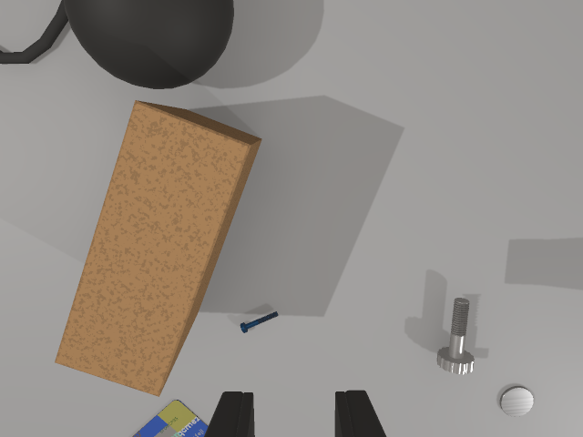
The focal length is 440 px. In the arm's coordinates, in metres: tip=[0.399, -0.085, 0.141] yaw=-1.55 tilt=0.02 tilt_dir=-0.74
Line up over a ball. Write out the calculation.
Ball: at (153, 37)
Going straight down, the gripper lands at: (288, 260)
Error right in the image ≈ -0.049 m
Error up in the image ≈ 0.104 m
Image right, in the arm's axes = (cos(yaw), sin(yaw)) = (cos(-1.55), sin(-1.55)) = (0.021, -1.000)
Image up, in the arm's axes = (-sin(yaw), cos(yaw)) = (1.000, 0.021)
Move = error right · image right + error up · image up = -0.049 · (0.021, -1.000) + 0.104 · (1.000, 0.021) = (0.103, 0.051) m
New position = tip + move = (0.399, -0.085) + (0.103, 0.051) = (0.502, -0.034) m
Length of the move = √(0.103² + 0.051²) = 0.115 m
Already lined up (within 0.02 m)? 0.115 ≥ 0.02, so no
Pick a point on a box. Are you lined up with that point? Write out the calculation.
Box: at (156, 244)
Going straight down, the gripper lands at: (288, 260)
Error right in the image ≈ -0.047 m
Error up in the image ≈ 0.032 m
Image right, in the arm's axes = (cos(yaw), sin(yaw)) = (cos(-1.55), sin(-1.55)) = (0.021, -1.000)
Image up, in the arm's axes = (-sin(yaw), cos(yaw)) = (1.000, 0.021)
Move = error right · image right + error up · image up = -0.047 · (0.021, -1.000) + 0.032 · (1.000, 0.021) = (0.031, 0.048) m
New position = tip + move = (0.399, -0.085) + (0.031, 0.048) = (0.430, -0.037) m
Length of the move = √(0.031² + 0.048²) = 0.057 m
Lined up (within 0.02 m)? 0.057 ≥ 0.02, so no
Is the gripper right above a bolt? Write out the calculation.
Bolt: at (257, 321)
Going straight down, the gripper lands at: (288, 260)
Error right in the image ≈ -0.018 m
Error up in the image ≈ -0.034 m
Image right, in the arm's axes = (cos(yaw), sin(yaw)) = (cos(-1.55), sin(-1.55)) = (0.021, -1.000)
Image up, in the arm's axes = (-sin(yaw), cos(yaw)) = (1.000, 0.021)
Move = error right · image right + error up · image up = -0.018 · (0.021, -1.000) + (-0.034) · (1.000, 0.021) = (-0.034, 0.017) m
New position = tip + move = (0.399, -0.085) + (-0.034, 0.017) = (0.365, -0.068) m
Length of the move = √((-0.034)² + 0.017²) = 0.038 m
Lined up (within 0.02 m)? 0.038 ≥ 0.02, so no
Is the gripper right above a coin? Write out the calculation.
Coin: at (516, 401)
Going straight down, the gripper lands at: (288, 260)
Error right in the image ≈ 0.132 m
Error up in the image ≈ -0.087 m
Image right, in the arm's axes = (cos(yaw), sin(yaw)) = (cos(-1.55), sin(-1.55)) = (0.021, -1.000)
Image up, in the arm's axes = (-sin(yaw), cos(yaw)) = (1.000, 0.021)
Move = error right · image right + error up · image up = 0.132 · (0.021, -1.000) + (-0.087) · (1.000, 0.021) = (-0.084, -0.134) m
New position = tip + move = (0.399, -0.085) + (-0.084, -0.134) = (0.315, -0.219) m
Length of the move = √((-0.084)² + (-0.134)²) = 0.158 m
Lined up (within 0.02 m)? 0.158 ≥ 0.02, so no
